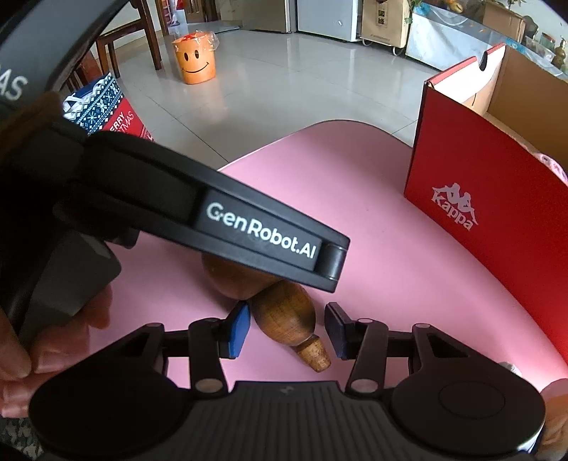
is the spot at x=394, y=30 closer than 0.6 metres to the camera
no
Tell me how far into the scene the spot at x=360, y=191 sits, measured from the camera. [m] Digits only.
0.212
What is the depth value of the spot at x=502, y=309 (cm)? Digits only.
14.4
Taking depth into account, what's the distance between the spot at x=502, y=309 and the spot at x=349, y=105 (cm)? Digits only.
83.5
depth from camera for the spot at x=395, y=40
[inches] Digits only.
43.3
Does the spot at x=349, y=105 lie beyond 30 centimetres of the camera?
yes
